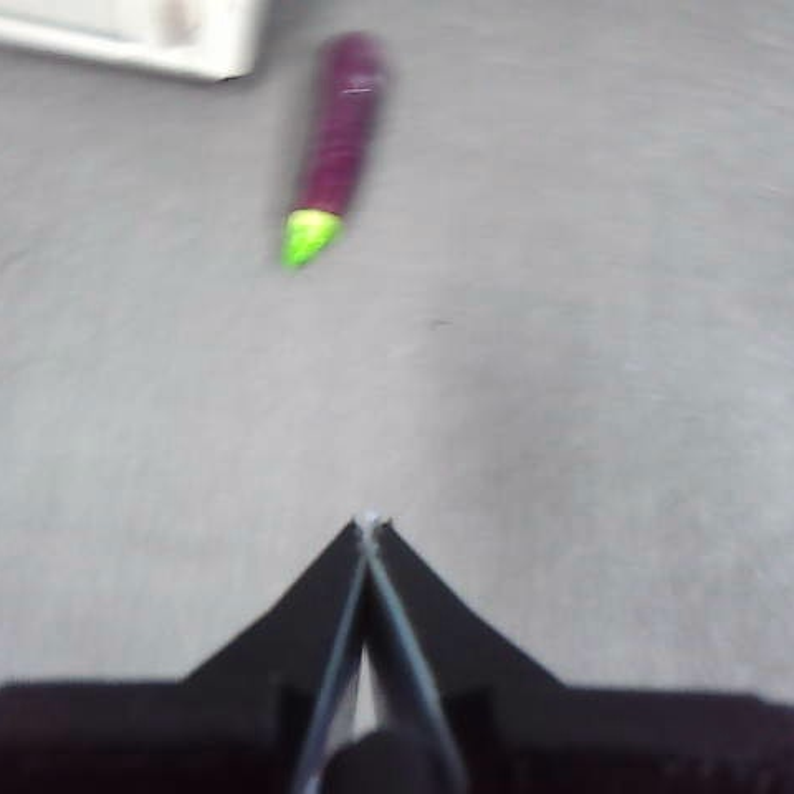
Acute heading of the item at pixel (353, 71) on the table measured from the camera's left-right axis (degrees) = 83 degrees
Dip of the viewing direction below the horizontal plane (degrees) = 64 degrees
